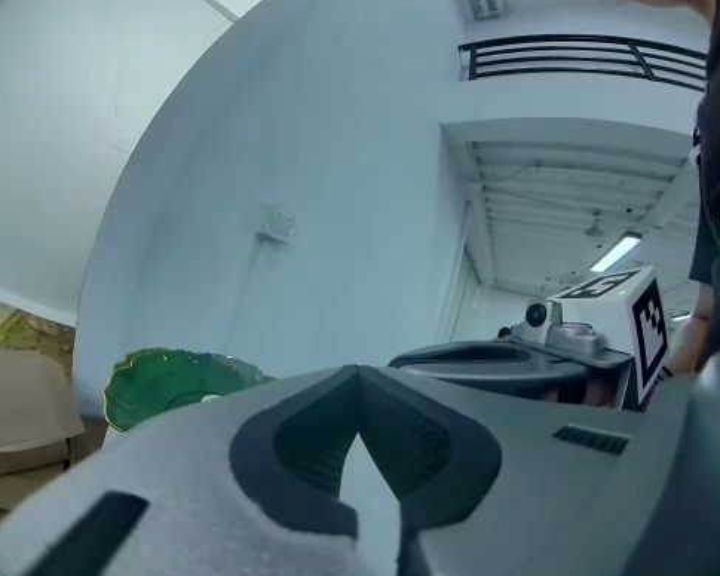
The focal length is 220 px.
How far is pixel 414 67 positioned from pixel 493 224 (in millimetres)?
2552

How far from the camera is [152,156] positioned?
0.936ft

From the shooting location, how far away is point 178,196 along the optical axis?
0.362m

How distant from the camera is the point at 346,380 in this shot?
0.097 metres

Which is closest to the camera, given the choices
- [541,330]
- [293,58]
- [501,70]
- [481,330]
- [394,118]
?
[541,330]

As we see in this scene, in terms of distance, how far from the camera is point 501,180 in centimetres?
187.2

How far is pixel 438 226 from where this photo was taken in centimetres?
158.3

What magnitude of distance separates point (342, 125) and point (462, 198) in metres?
1.805

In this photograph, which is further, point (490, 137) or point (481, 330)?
point (481, 330)

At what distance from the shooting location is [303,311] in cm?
73.6

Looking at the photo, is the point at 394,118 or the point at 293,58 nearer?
the point at 293,58

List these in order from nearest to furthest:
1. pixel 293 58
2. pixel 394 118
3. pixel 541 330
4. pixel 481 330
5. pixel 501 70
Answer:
pixel 541 330, pixel 293 58, pixel 394 118, pixel 501 70, pixel 481 330

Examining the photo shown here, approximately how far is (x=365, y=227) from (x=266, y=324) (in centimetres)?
53.1

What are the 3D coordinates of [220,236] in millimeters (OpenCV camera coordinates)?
(-328, -113, 465)

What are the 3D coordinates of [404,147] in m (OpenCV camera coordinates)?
(0.230, -0.698, 0.981)

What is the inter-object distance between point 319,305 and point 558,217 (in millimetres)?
2918

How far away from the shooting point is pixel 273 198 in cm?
54.5

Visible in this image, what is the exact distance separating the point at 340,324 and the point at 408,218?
67.8 centimetres

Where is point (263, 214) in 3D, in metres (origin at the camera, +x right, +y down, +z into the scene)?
(-0.253, -0.188, 0.535)

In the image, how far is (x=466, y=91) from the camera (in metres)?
1.151

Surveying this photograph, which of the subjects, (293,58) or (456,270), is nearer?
(293,58)

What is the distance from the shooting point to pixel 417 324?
1.671m

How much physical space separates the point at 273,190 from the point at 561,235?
3498mm
